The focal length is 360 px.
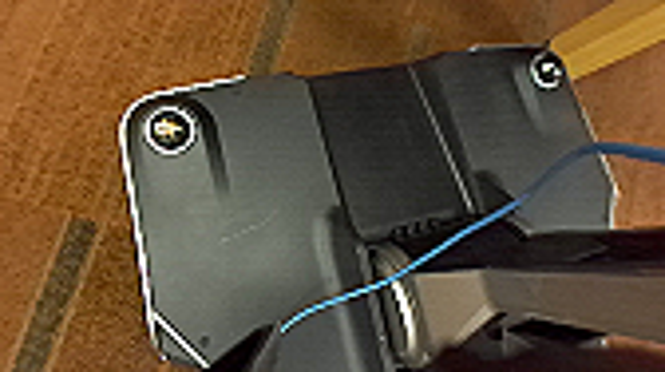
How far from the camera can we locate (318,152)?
0.436 m

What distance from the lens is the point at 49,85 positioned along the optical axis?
63.7cm

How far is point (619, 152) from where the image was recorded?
0.736ft

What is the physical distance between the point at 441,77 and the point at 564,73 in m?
0.211

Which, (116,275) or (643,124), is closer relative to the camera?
(116,275)

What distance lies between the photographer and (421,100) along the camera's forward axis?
0.533 m

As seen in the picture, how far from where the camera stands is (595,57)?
0.775 m

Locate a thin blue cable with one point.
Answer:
[437,251]

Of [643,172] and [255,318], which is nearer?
[255,318]

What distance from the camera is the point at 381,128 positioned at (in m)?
0.499

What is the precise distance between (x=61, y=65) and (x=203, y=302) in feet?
1.839

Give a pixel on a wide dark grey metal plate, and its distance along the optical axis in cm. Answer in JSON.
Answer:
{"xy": [247, 199], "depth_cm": 40.6}

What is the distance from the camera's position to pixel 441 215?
0.479m

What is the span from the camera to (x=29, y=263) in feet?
1.969

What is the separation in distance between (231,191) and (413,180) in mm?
238

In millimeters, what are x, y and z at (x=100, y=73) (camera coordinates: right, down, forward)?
(-425, -208, 660)

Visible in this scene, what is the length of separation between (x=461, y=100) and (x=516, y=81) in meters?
0.102

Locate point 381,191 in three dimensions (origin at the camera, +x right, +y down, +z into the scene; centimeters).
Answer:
(6.5, 0.8, 46.7)

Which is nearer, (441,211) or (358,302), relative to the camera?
(358,302)
